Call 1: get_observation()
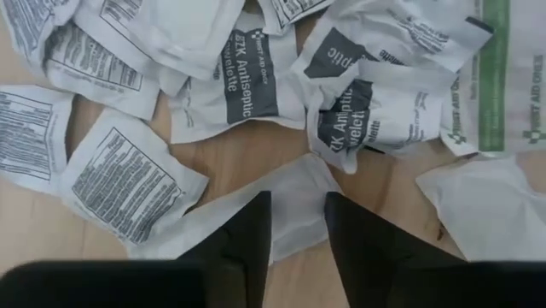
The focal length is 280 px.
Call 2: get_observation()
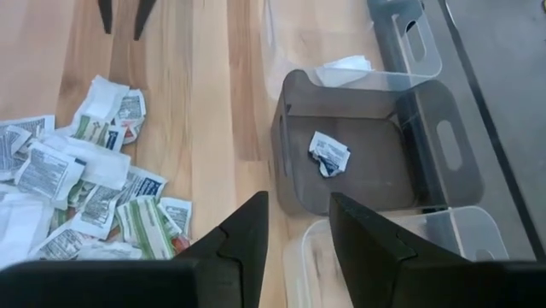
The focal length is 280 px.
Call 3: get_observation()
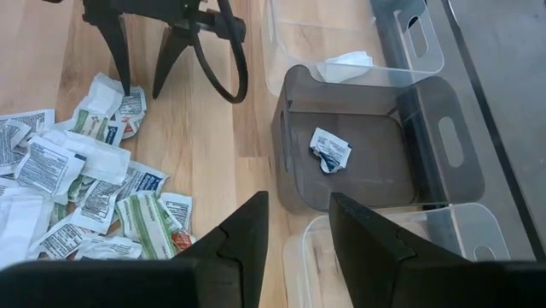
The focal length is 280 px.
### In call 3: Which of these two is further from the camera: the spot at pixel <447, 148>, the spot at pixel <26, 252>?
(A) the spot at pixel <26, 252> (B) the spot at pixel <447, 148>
(B)

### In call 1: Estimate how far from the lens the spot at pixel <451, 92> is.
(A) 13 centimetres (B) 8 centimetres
(B)

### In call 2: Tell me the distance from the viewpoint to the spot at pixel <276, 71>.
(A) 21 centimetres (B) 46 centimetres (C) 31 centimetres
(C)

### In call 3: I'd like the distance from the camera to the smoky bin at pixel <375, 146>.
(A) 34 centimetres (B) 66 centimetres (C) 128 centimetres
(A)

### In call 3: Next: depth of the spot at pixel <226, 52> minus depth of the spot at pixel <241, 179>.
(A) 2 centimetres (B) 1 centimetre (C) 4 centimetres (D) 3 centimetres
(C)

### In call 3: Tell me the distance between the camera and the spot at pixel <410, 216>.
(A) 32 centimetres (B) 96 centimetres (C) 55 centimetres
(A)

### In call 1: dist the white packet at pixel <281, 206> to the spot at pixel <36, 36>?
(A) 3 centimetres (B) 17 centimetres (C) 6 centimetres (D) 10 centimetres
(D)

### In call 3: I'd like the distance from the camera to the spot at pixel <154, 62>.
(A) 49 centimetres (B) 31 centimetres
(B)

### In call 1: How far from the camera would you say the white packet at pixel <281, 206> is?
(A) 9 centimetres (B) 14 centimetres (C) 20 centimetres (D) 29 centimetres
(A)

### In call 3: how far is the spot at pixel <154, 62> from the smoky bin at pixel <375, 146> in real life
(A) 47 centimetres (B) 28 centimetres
(B)

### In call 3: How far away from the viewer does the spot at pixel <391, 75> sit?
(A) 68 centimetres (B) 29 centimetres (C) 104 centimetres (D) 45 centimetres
(B)

